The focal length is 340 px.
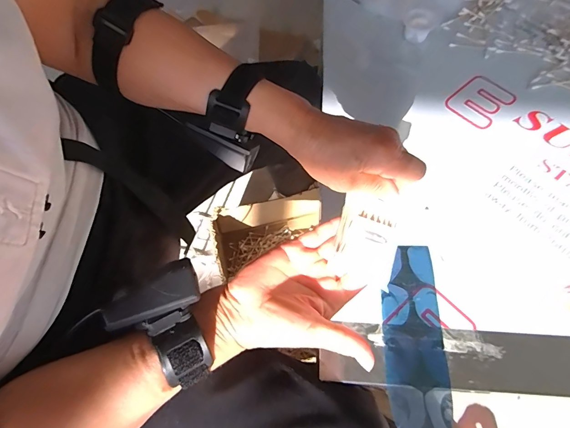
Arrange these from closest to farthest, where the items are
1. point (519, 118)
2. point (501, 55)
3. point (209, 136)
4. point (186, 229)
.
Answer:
point (209, 136) → point (186, 229) → point (519, 118) → point (501, 55)

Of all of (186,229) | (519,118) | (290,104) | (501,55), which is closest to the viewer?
(290,104)

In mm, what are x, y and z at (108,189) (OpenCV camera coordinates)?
(-159, -22, 307)

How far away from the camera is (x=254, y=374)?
1.027 feet

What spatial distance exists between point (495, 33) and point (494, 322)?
1.550ft

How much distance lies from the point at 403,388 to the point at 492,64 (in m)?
0.489

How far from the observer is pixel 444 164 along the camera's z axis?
0.445m

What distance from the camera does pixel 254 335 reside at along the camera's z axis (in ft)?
0.897

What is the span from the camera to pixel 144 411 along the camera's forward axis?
24.0 centimetres

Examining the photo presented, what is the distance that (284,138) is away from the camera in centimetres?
29.2

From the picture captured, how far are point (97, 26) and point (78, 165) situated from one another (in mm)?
109

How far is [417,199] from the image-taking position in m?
0.418

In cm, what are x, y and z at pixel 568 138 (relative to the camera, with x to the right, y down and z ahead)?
(37.8, -10.0, 45.3)

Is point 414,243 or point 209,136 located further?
point 414,243

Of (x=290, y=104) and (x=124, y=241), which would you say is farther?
(x=124, y=241)

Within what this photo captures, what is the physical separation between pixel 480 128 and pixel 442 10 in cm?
24.8

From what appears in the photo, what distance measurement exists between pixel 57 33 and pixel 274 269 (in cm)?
24.6

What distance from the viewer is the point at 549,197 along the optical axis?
1.373 ft

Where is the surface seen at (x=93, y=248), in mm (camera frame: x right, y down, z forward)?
(-166, 30, 294)

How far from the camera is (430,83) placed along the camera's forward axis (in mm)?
503

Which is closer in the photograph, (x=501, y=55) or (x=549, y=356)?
(x=549, y=356)

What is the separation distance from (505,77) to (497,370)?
0.415 m

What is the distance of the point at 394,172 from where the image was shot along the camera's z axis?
27.6 centimetres
